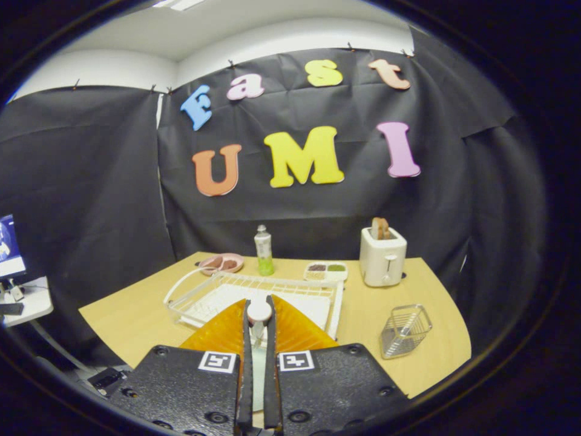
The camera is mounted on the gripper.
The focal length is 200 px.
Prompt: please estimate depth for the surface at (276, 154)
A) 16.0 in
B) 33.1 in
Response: B) 33.1 in

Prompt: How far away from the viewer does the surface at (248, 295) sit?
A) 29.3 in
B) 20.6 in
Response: B) 20.6 in

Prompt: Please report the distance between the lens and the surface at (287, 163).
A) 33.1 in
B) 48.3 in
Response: A) 33.1 in

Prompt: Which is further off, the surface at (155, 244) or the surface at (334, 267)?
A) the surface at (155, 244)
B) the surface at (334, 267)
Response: A) the surface at (155, 244)

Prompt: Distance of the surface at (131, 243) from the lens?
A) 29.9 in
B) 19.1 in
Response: A) 29.9 in

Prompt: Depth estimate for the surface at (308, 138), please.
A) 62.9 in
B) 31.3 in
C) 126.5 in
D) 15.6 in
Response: B) 31.3 in

